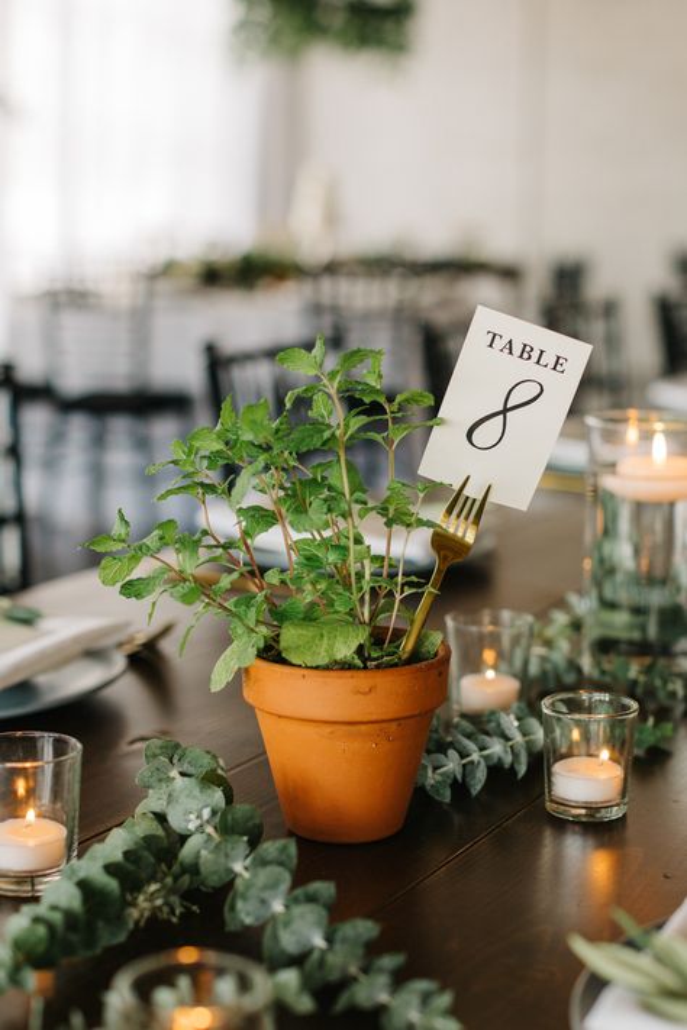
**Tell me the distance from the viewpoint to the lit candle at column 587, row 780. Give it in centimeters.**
118.5 centimeters from the camera.

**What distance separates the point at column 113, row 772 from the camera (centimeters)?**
Depth: 126.5 centimeters.

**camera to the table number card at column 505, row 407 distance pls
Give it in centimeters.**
Roughly 117.9 centimeters from the viewpoint.

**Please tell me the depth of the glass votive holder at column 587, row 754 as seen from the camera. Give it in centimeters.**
That's 119.6 centimeters.

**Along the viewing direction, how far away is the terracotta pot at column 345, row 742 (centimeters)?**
Roughly 112.3 centimeters.

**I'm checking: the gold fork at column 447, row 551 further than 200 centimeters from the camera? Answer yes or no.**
no

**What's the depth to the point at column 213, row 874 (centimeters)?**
The point at column 213, row 874 sits about 104.1 centimeters away.

